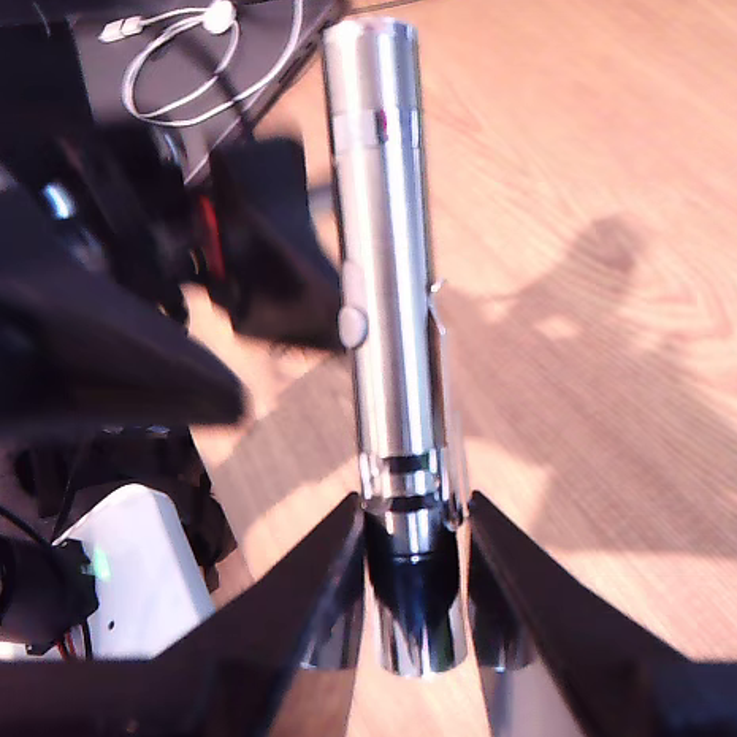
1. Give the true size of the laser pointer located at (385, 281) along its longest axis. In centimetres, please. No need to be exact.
11 cm.
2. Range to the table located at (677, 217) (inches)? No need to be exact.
16 in.
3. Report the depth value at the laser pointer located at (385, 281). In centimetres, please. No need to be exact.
12 cm.
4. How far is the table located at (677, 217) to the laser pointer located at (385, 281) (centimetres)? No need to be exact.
33 cm.
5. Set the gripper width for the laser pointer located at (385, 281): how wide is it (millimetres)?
15 mm.
